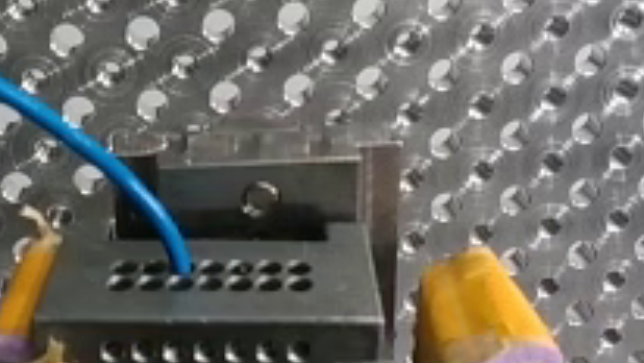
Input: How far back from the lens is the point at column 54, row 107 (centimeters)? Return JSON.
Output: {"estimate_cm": 24.7}
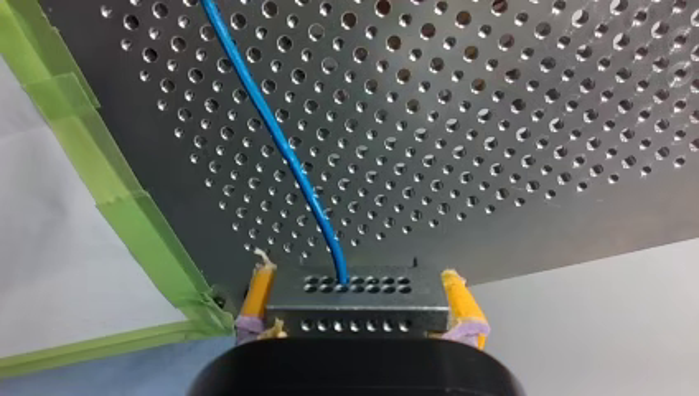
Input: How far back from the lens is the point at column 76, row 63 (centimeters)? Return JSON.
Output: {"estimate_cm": 29.6}
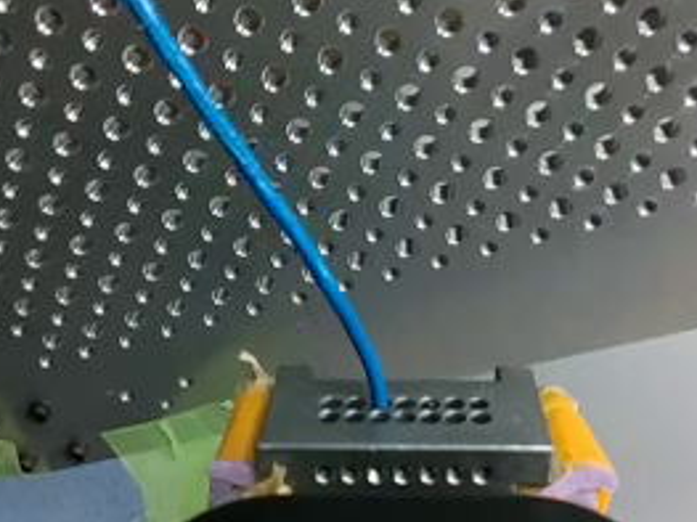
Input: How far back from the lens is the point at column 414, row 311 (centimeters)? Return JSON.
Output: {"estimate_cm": 32.6}
